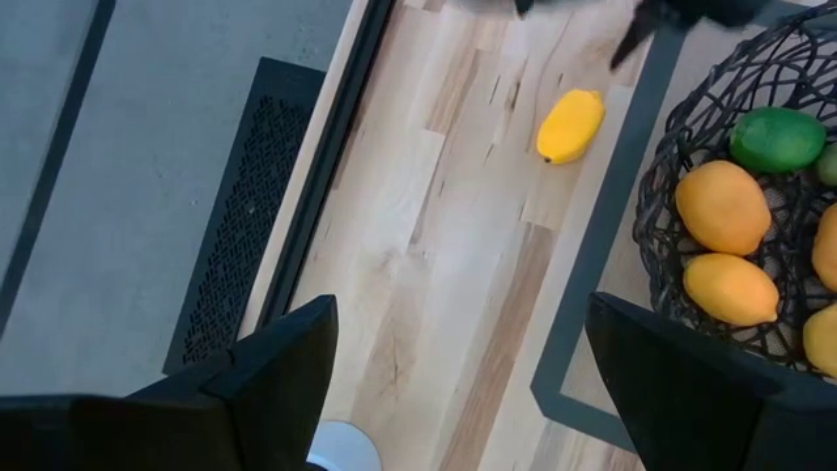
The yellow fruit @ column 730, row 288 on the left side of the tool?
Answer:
No
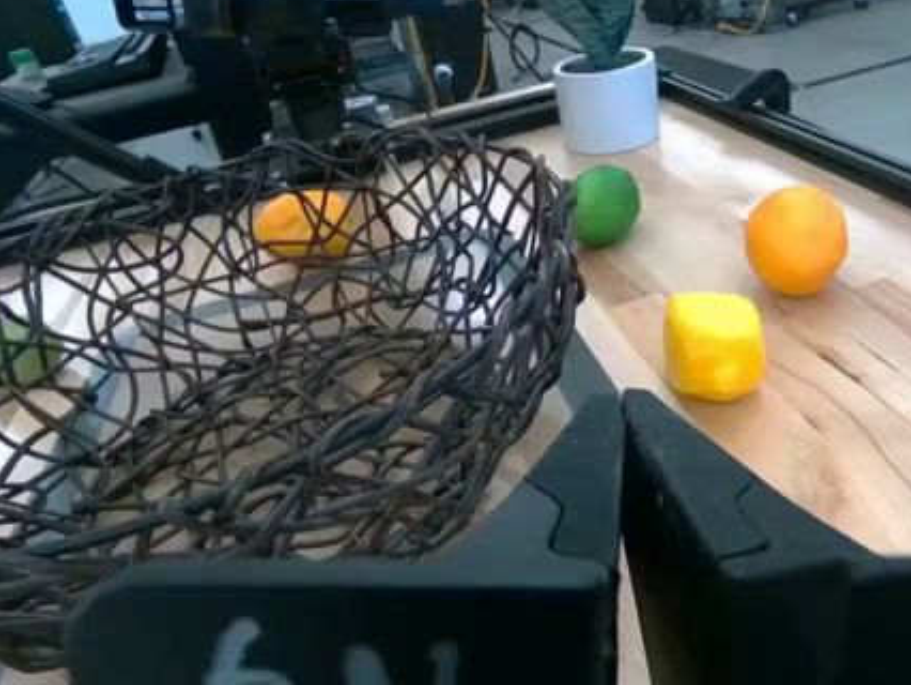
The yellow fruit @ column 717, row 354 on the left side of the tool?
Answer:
No
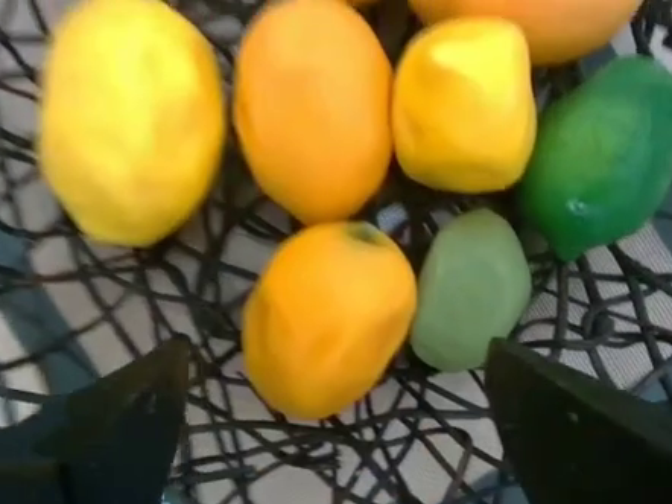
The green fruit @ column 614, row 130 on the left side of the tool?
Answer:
No
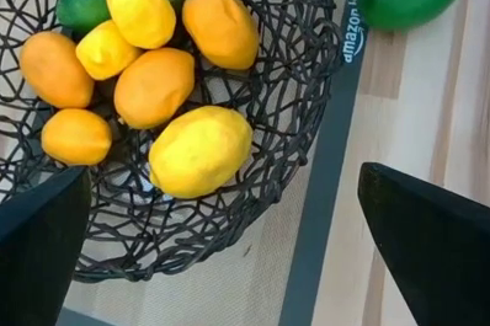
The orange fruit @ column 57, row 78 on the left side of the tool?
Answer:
Yes
